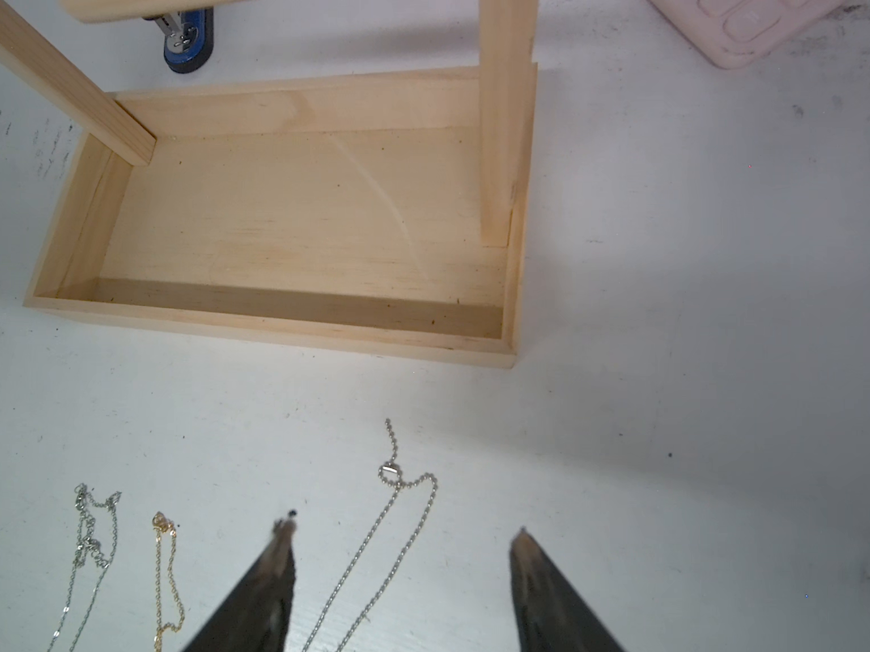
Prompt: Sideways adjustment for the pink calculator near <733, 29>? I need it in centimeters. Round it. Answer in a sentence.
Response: Laterally, the pink calculator near <733, 29> lies away from the gripper tips by 18 cm to the right.

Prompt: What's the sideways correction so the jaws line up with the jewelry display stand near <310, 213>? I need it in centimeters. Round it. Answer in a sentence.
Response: The arm's lateral step to align the jaws with the jewelry display stand near <310, 213> is 6 cm to the left.

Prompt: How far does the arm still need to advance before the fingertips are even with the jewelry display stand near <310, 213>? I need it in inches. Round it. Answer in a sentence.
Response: The fingertips would draw even with the jewelry display stand near <310, 213> after a forward move of 8 in.

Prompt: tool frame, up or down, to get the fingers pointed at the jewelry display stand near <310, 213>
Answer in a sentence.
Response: In gripper coordinates, pointing straight at the jewelry display stand near <310, 213> requires the gripper to move up.

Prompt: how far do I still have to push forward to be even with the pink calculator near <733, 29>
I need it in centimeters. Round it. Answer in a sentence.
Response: The approach depth from the fingertips to the pink calculator near <733, 29> is about 20 cm.

